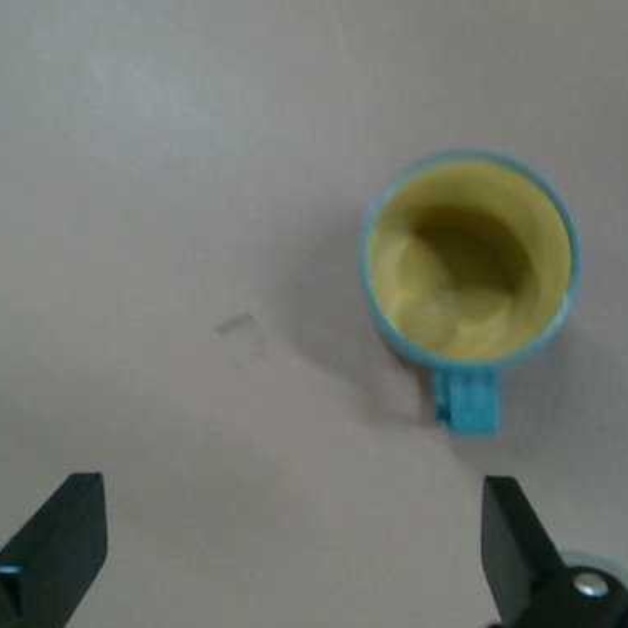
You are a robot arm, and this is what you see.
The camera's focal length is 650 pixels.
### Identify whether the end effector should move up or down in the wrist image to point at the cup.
Up

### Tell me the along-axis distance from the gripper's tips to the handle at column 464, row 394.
10.9 centimetres

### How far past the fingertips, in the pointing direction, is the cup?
17.7 centimetres

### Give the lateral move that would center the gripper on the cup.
Right by 7.9 centimetres

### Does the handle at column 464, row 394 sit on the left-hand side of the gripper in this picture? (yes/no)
No

